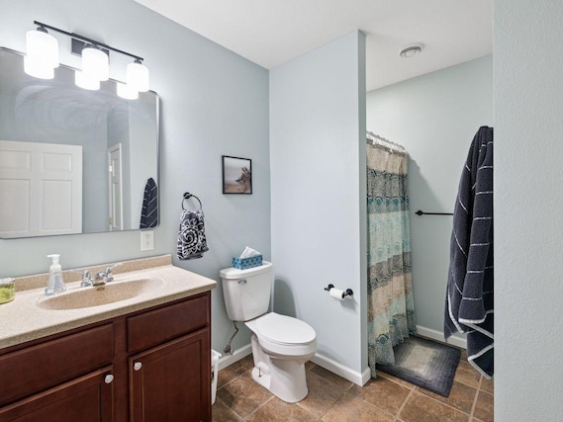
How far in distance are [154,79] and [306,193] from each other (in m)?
1.36

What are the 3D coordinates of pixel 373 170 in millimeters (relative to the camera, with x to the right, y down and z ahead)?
(724, -321, 2212)

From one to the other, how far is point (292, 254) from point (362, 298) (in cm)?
69

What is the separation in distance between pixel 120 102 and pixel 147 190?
21.3 inches

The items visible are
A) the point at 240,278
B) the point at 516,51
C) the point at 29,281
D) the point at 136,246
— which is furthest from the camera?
the point at 240,278

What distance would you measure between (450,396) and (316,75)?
8.10 ft

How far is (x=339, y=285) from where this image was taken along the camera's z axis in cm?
210

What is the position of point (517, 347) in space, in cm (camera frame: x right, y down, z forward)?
(72, 42, 88)

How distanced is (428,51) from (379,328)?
2.26 meters

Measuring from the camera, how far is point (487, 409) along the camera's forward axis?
175 centimetres

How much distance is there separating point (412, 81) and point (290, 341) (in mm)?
2629

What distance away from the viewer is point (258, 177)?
2456 mm

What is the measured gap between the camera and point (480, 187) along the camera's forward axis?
112cm

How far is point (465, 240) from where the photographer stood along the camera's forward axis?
117 cm

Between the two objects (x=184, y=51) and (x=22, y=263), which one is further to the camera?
(x=184, y=51)

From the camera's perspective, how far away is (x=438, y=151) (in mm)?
2618

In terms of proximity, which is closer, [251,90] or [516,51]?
[516,51]

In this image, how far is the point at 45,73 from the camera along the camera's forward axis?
1272 mm

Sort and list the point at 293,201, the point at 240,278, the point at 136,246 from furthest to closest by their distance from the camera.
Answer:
the point at 293,201 → the point at 240,278 → the point at 136,246

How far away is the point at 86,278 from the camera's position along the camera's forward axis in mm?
1377

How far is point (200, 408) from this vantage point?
4.65 ft

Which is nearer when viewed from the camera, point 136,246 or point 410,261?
point 136,246

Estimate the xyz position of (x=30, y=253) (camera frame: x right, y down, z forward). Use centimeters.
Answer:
(-124, 21, 130)
